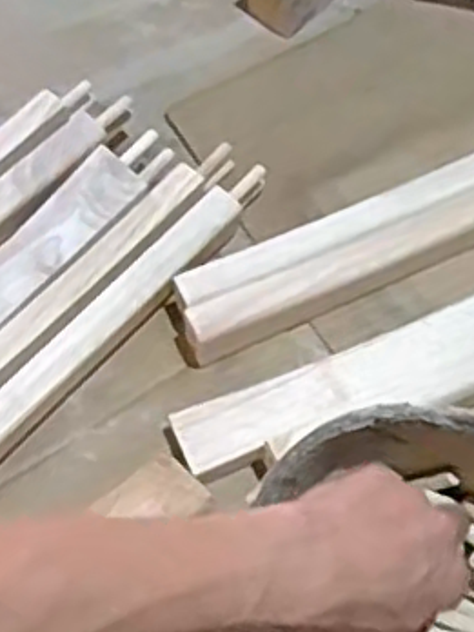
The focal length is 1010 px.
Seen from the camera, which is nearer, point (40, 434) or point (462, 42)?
point (40, 434)

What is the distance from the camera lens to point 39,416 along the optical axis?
2.329ft

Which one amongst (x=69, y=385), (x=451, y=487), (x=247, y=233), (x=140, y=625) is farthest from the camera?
(x=247, y=233)

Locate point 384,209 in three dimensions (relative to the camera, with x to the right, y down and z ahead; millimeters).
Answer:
(109, -79, 758)

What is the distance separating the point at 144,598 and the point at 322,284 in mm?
376

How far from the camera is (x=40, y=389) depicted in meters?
0.698

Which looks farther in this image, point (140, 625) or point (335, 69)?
point (335, 69)

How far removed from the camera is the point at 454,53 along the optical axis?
866 mm

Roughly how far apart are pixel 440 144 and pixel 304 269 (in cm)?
18.1

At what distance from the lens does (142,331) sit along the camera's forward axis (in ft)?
2.493

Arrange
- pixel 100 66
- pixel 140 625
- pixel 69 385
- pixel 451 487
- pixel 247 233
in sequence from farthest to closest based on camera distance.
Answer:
pixel 100 66 > pixel 247 233 > pixel 69 385 > pixel 451 487 > pixel 140 625

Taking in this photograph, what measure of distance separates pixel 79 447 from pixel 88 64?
351 millimetres

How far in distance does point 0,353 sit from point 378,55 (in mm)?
418

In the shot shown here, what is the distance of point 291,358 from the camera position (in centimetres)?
75.7

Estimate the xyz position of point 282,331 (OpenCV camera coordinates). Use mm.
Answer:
(34, 12, 766)

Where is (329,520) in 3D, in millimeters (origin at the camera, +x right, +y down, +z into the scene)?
(43, 96, 480)

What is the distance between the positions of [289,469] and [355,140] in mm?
399

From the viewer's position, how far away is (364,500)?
0.501 m

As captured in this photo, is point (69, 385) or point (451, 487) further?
point (69, 385)

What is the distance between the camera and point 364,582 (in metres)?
0.464

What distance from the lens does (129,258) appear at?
0.738 metres

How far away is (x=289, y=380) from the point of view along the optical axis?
71.8 cm

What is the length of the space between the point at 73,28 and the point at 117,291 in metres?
0.301
